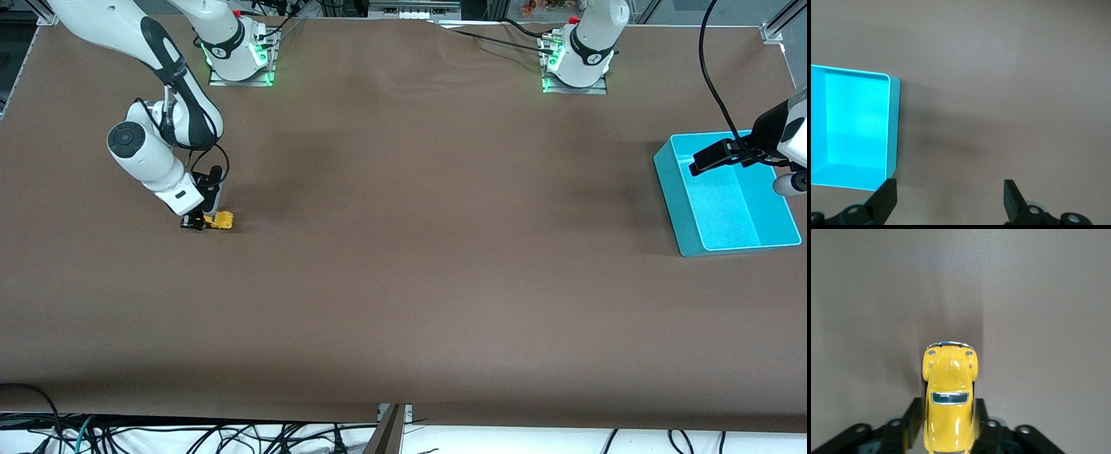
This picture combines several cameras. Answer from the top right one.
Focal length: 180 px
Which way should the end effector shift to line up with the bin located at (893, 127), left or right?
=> Left!
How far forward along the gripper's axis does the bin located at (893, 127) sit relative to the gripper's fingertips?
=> Looks like 35.7cm.
